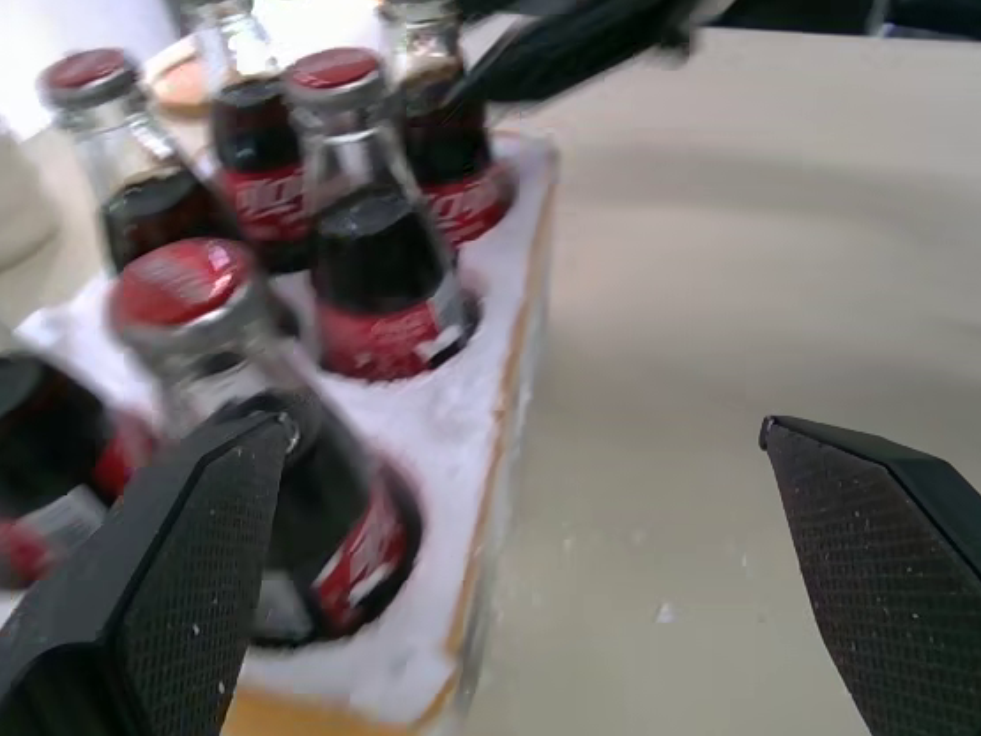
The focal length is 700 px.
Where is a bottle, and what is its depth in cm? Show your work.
Location: (395, 315)
Opposite edges: (351, 48), (406, 376)
Span in pixels = √((406 − 351)² + (376 − 48)²) = 333 px
Real span ≈ 9.9 cm
Depth = focal length × real span / span in pixels = 700 × 9.9 / 333 = 20.8 cm
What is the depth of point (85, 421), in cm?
18.7
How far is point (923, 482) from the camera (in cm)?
7.3
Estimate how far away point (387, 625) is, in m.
0.169
